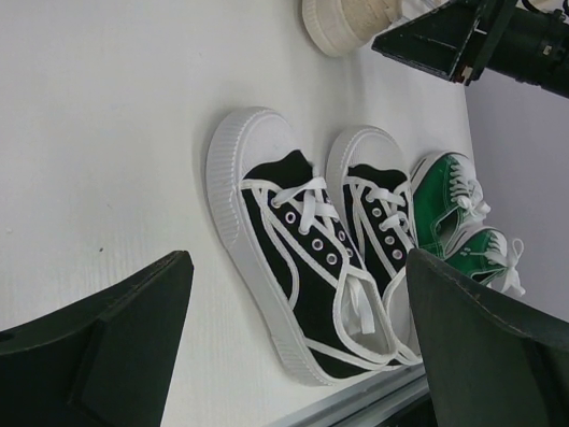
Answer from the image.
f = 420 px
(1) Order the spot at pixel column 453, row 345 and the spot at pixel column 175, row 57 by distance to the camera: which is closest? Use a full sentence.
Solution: Comparing how far the spot at pixel column 453, row 345 and the spot at pixel column 175, row 57 are from the camera, the nearer is the spot at pixel column 453, row 345.
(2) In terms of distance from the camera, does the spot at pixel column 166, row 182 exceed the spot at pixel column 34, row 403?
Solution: yes
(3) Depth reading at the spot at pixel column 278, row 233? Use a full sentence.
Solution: In this image, the depth of the spot at pixel column 278, row 233 is roughly 32.0 cm.
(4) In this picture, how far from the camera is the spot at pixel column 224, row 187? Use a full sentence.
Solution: The range from the camera to the spot at pixel column 224, row 187 is 32.1 cm.
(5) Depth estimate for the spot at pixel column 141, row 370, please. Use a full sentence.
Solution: Relative to the camera, the spot at pixel column 141, row 370 sits at a depth of 10.4 cm.
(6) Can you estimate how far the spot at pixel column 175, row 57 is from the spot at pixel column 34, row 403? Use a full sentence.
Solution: The straight-line distance between the spot at pixel column 34, row 403 and the spot at pixel column 175, row 57 is 31.4 cm.
